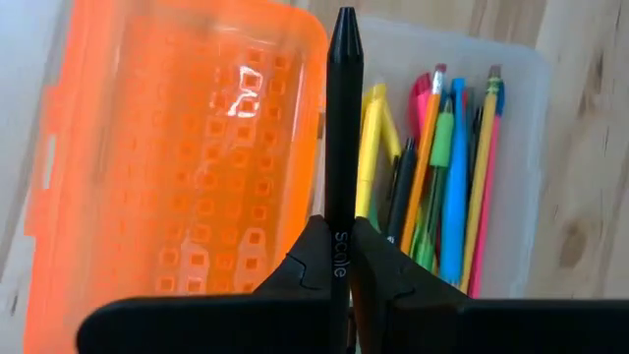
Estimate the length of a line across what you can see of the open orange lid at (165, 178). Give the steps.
True span ~ 18.0 cm
Opposite edges: (34, 169), (310, 188)
Span in the image = sqrt((310 - 34)**2 + (188 - 169)**2) = 277 px
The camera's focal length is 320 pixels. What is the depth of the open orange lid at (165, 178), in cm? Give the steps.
Depth = focal length * true span / span in the image = 320 * 18.0 / 277 = 20.8 cm
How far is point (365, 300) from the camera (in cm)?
8.4
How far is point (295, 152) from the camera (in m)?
0.214
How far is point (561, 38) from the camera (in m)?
0.235
